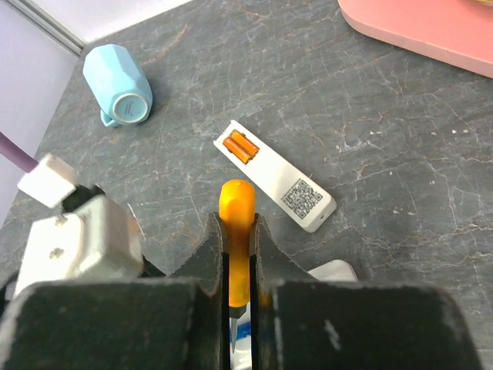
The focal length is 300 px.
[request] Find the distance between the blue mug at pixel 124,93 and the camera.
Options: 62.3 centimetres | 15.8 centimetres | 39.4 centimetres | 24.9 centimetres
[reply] 39.4 centimetres
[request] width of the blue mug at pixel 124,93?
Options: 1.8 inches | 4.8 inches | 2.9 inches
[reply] 2.9 inches
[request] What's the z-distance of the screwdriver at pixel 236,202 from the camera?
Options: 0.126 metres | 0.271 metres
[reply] 0.126 metres
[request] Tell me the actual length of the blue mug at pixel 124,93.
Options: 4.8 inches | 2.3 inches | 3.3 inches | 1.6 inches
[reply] 4.8 inches
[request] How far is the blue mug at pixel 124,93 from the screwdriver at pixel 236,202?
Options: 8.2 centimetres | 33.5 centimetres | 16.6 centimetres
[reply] 33.5 centimetres
